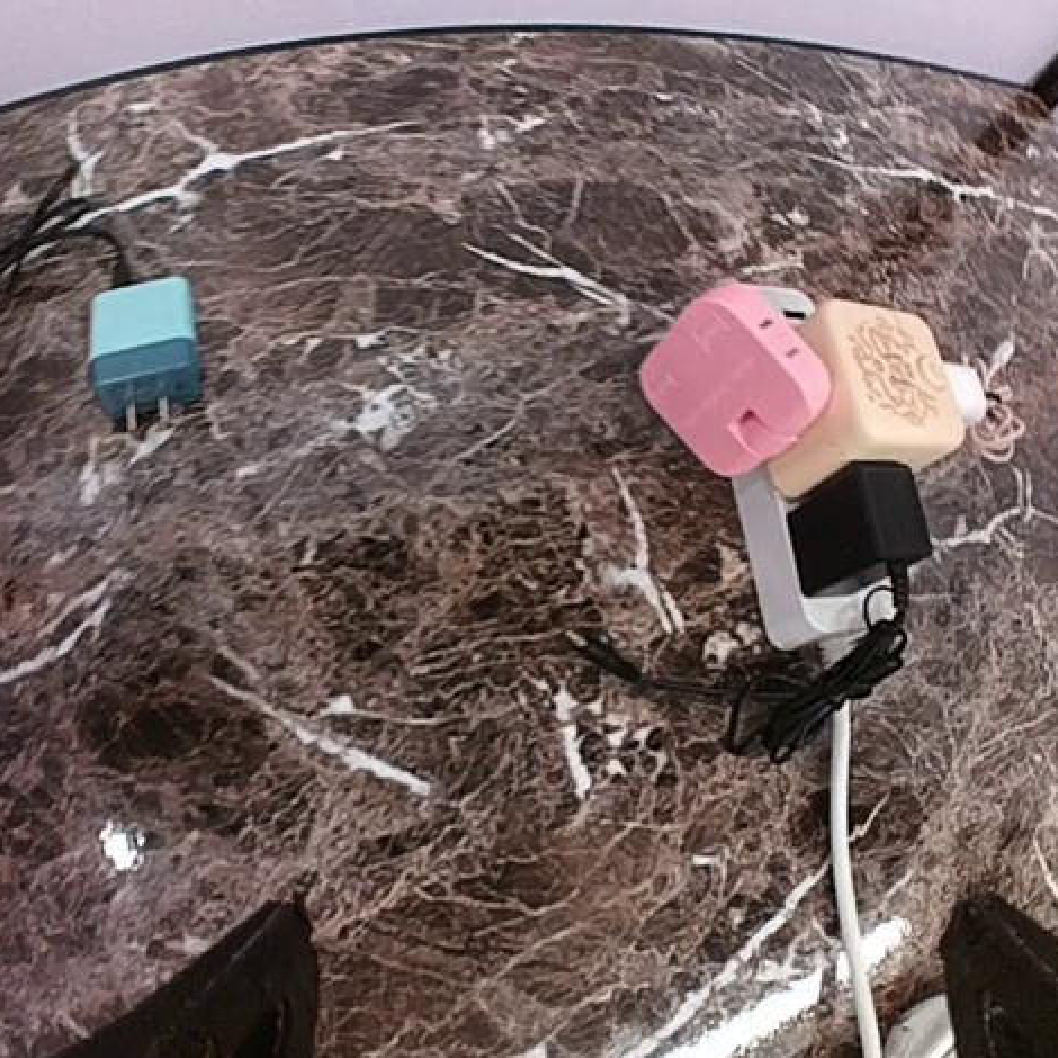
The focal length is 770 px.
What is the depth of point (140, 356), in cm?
23.5
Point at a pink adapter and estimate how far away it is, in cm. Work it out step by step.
Position in the image: (734, 381)
Endpoints: (678, 317), (791, 443)
Span in pixels = √((791 - 678)² + (443 - 317)²) = 169 px
Real span ≈ 5.8 cm
Depth = focal length × real span / span in pixels = 770 × 5.8 / 169 = 26.4 cm
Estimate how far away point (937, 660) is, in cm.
33.3
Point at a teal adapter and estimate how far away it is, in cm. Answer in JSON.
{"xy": [142, 325], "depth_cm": 23.8}
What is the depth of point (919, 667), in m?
0.329
